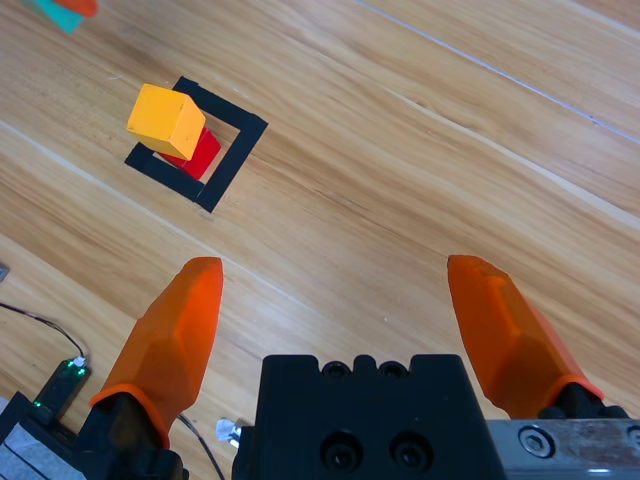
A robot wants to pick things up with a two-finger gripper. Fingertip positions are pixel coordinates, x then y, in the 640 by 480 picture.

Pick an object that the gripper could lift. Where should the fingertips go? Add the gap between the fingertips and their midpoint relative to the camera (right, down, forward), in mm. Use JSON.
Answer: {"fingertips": [[141, 158], [210, 105]], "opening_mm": 72, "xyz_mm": [-120, -97, 324]}

